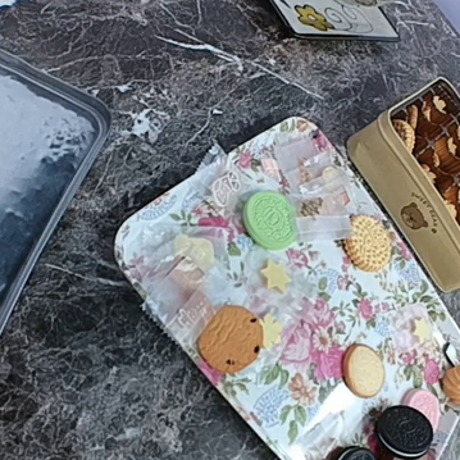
Does the tan cookie at column 231, row 341 fit in 0.9 inches of space side to side?
A) No
B) Yes
A
Which is nearer to us in this shot, the green cookie at column 268, row 210 or the tan cookie at column 231, row 341?
A) the tan cookie
B) the green cookie
A
